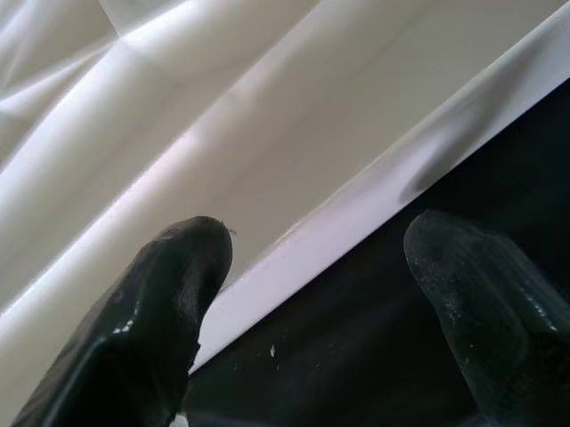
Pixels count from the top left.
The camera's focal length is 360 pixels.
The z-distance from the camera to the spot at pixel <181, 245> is 7.5cm.
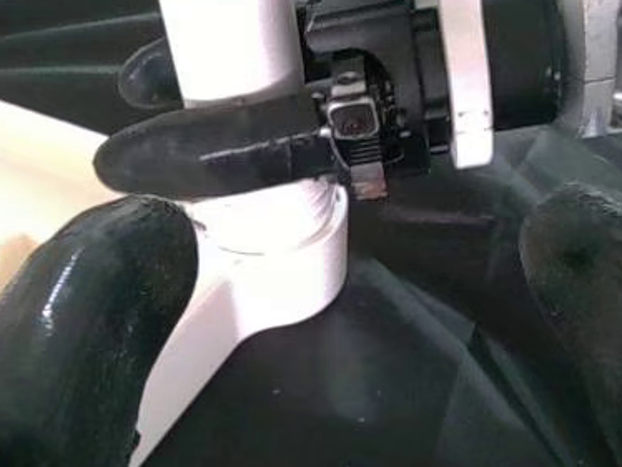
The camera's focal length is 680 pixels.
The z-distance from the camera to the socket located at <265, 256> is 22.1cm.
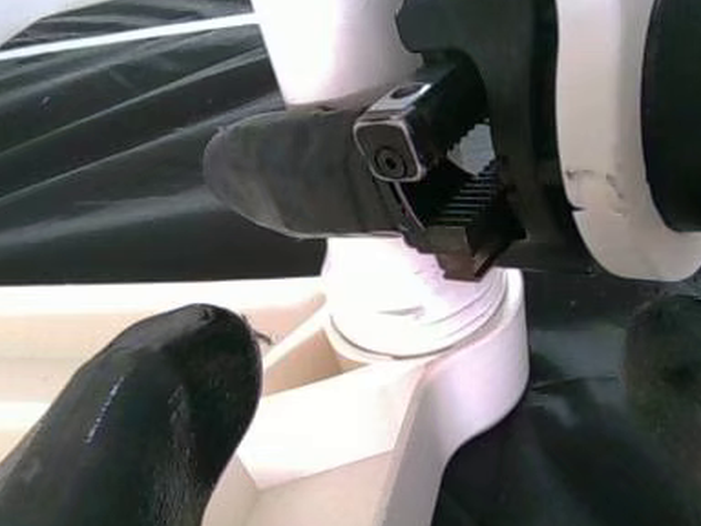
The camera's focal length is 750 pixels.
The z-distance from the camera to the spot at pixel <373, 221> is 13.2cm.
